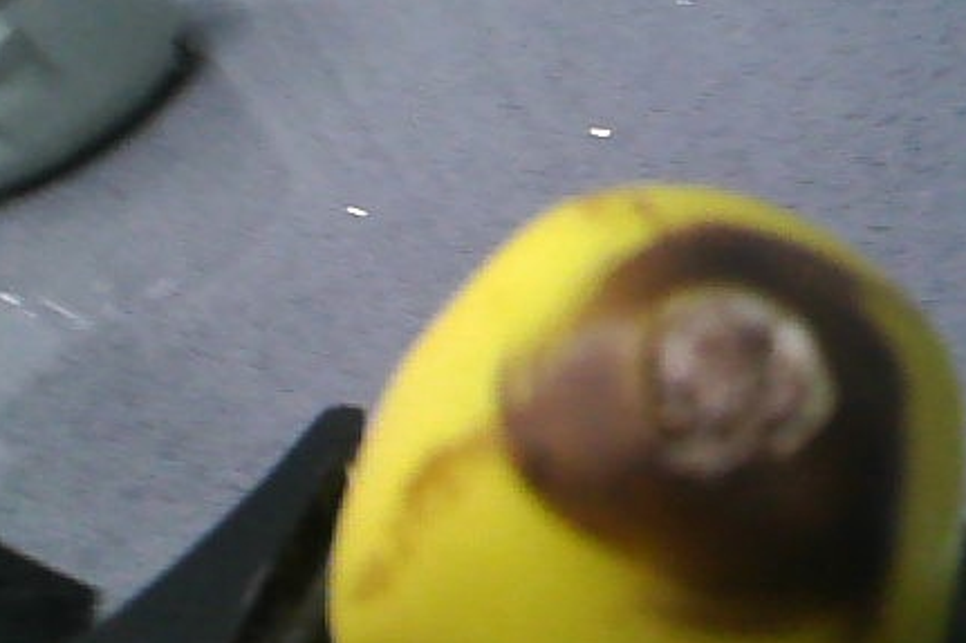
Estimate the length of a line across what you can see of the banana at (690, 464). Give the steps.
Actual span ≈ 4.2 cm
Opposite edges: (355, 464), (964, 464)
Span in the image = 964 - 355 = 609 px
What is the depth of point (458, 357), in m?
0.075
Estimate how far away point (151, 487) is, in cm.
52.0
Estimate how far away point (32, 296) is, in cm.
70.9
